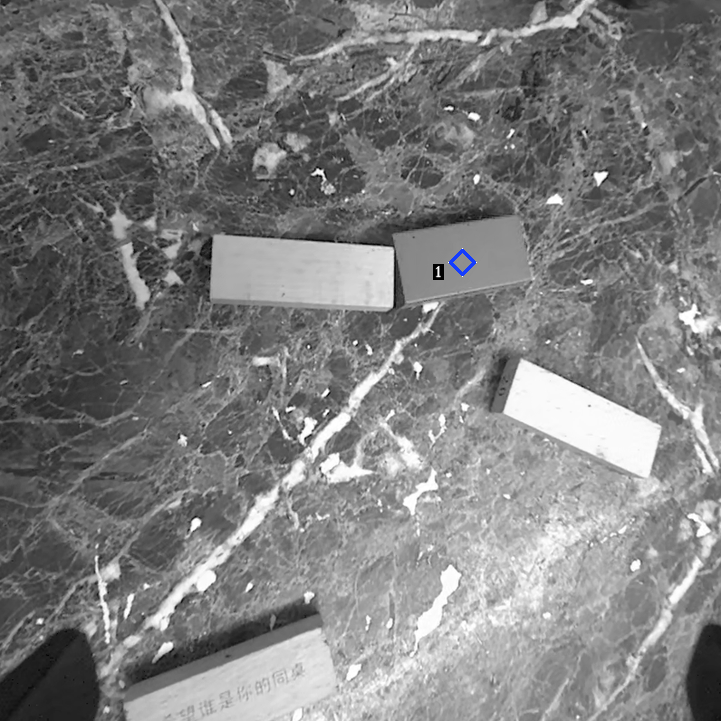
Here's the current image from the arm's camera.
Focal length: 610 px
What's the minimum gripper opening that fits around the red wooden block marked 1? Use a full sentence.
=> A gripper closing on the red wooden block marked 1 needs an opening of about 3.0 cm.
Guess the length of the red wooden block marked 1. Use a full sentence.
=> The actual length of the red wooden block marked 1 is close to 6.1 cm.
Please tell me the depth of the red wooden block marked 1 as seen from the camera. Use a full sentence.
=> The scene depth at the red wooden block marked 1 is 26.6 cm.
